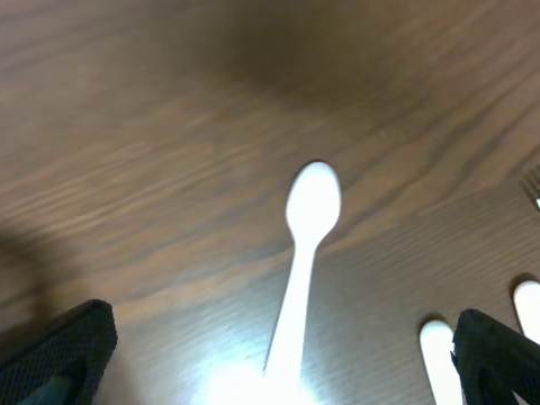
* **depth reading for the spot at (x=77, y=217):** 251 millimeters
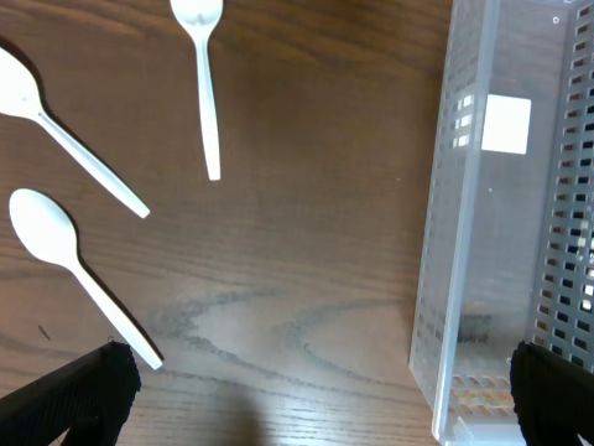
* **depth reading for the spot at (x=408, y=305):** 332 millimeters
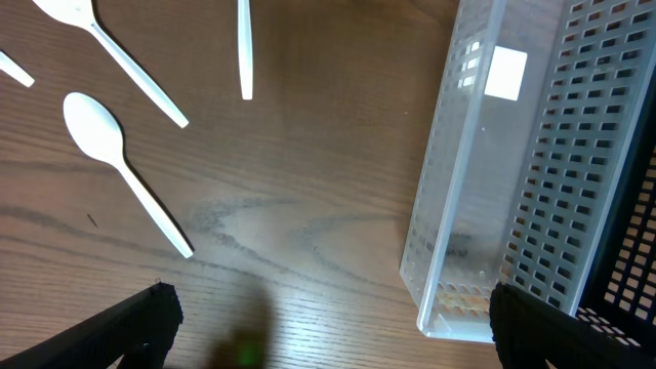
* **depth reading for the spot at (x=98, y=14):** 266 millimeters
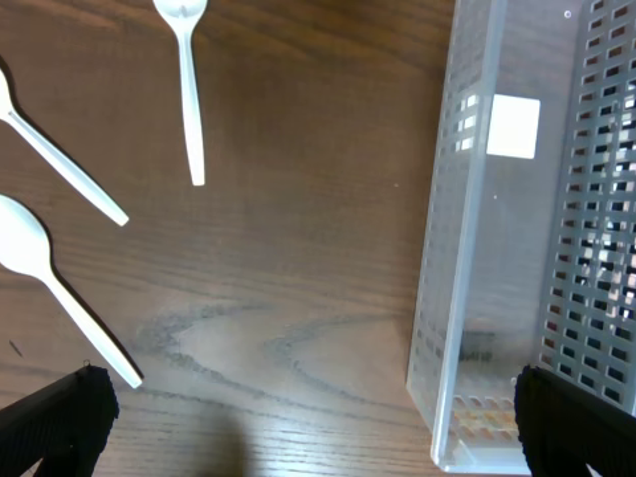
* **depth reading for the spot at (x=155, y=159):** 301 millimeters
